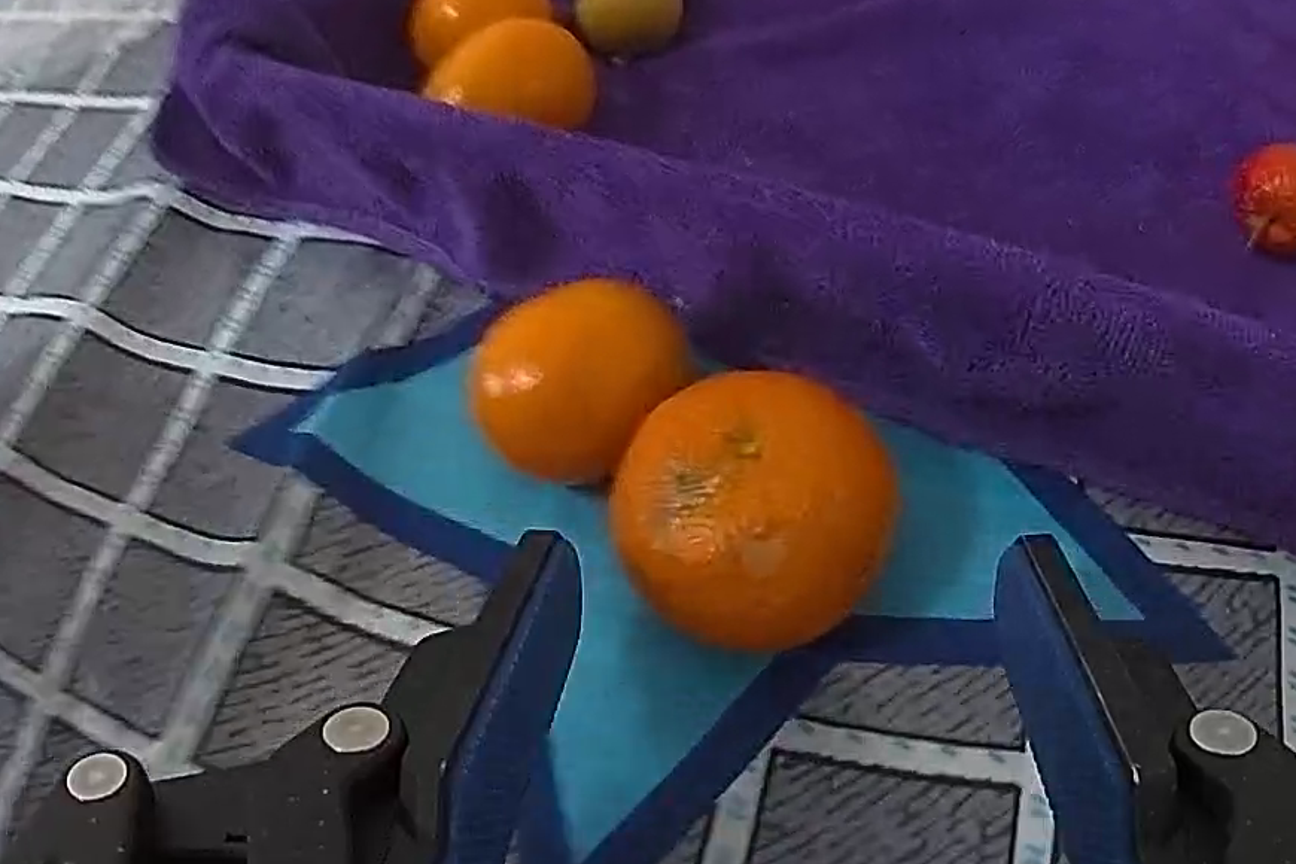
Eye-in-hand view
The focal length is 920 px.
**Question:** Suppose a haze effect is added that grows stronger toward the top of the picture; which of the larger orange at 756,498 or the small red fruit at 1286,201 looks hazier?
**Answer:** The small red fruit.

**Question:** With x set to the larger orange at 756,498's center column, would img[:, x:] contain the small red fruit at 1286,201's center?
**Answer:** Yes.

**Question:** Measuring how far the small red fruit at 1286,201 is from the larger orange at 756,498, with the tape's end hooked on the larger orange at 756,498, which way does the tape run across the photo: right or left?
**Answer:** Right.

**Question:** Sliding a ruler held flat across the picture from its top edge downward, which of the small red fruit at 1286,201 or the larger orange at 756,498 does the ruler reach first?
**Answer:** The small red fruit.

